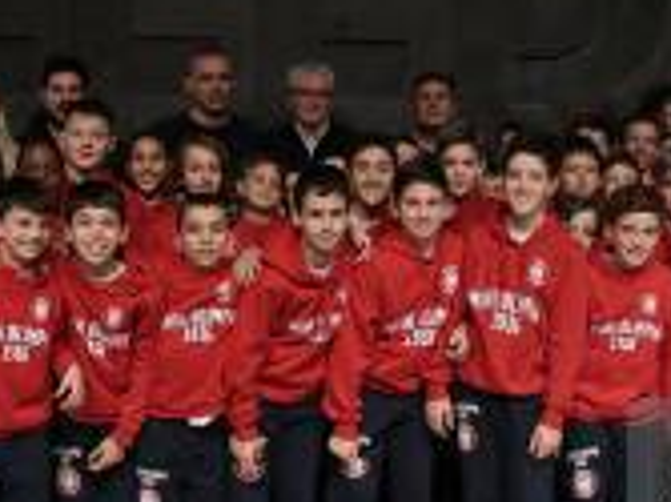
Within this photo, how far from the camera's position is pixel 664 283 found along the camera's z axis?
4625 millimetres

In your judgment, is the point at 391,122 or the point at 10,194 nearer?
the point at 10,194

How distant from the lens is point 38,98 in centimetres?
770

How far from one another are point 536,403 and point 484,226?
22.8 inches

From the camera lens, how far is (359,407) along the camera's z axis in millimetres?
4771

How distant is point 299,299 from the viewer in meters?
4.73

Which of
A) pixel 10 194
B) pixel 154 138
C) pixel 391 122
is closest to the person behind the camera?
pixel 10 194

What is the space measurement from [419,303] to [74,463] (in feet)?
3.81

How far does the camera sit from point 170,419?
4.62 m

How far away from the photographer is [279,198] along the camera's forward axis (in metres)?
5.04

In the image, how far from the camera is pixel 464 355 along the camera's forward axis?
4.77 metres

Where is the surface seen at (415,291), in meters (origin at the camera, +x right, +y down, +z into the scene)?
(0.25, 0.13, 4.73)

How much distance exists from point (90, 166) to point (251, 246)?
2.41 feet

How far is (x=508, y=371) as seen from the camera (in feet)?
15.3

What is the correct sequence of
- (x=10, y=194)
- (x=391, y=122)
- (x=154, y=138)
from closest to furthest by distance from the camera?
(x=10, y=194) → (x=154, y=138) → (x=391, y=122)

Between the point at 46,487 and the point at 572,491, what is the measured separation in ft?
5.31

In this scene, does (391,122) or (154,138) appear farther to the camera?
(391,122)

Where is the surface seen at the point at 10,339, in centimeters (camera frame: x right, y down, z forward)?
(-91, 25, 430)

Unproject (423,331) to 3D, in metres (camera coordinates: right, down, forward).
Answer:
(0.28, 0.25, 4.74)

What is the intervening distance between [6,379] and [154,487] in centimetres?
63

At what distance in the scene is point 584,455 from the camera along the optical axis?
15.3 ft

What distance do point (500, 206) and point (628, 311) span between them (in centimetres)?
54

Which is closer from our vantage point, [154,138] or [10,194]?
[10,194]
